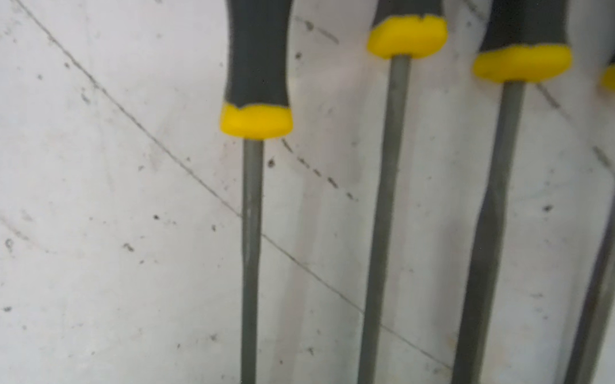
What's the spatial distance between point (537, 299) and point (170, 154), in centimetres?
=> 9.5 cm.
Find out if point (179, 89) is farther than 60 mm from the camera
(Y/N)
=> Y.
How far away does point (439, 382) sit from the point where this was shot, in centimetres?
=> 10.5 cm.
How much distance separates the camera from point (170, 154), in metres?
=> 0.090 m.
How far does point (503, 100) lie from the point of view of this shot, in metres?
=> 0.089 m.
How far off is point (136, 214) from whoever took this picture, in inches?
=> 3.6 in.
